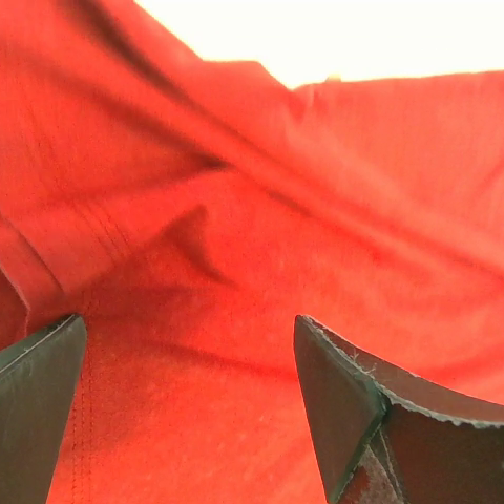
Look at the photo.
To be level with the cloth @ (x=175, y=198), the gripper must still advance 4.2 cm.
Laterally, the cloth @ (x=175, y=198) lies away from the gripper tips by 0.5 cm to the left.
